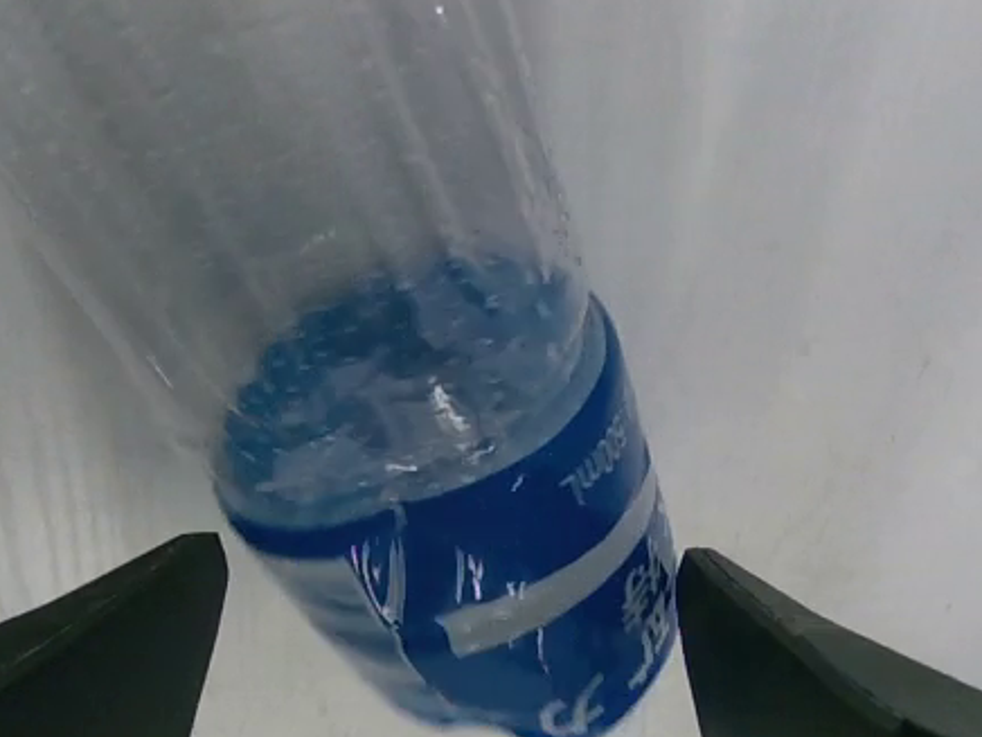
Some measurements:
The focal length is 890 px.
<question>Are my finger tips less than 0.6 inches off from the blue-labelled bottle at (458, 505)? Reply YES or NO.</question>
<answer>NO</answer>
